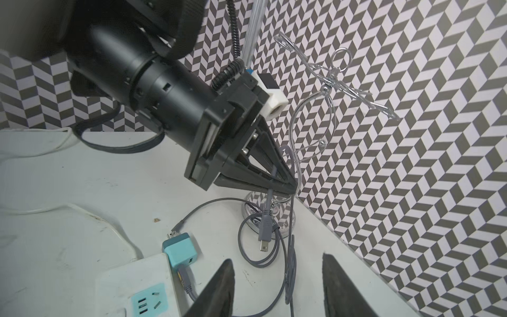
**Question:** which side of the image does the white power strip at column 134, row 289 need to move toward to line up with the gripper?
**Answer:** right

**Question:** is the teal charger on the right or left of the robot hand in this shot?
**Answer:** left

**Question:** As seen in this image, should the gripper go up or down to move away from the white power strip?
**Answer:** up

